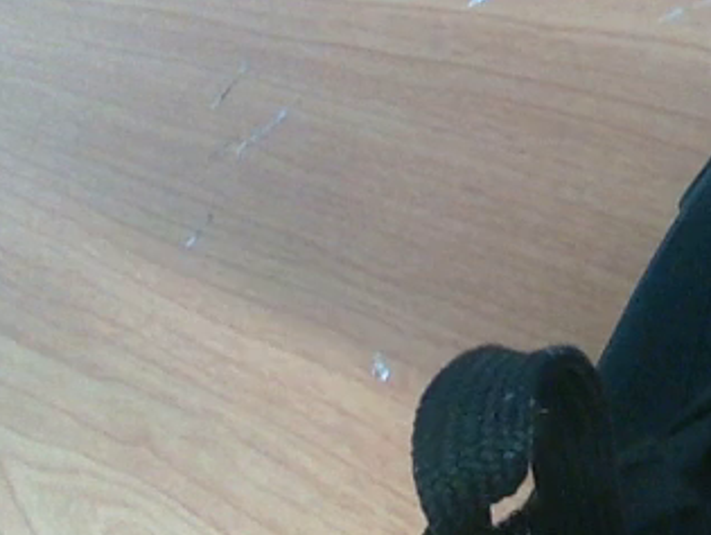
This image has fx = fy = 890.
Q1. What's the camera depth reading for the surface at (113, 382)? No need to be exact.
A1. approx. 282 mm

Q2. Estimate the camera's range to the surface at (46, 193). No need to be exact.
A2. approx. 346 mm

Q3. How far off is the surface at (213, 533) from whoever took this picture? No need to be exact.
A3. approx. 236 mm

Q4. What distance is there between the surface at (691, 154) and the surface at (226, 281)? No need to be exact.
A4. approx. 141 mm

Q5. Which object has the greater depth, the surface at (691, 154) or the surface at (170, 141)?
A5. the surface at (170, 141)

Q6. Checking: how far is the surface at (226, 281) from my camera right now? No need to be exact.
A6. approx. 274 mm

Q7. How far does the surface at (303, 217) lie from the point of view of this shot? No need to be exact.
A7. approx. 268 mm

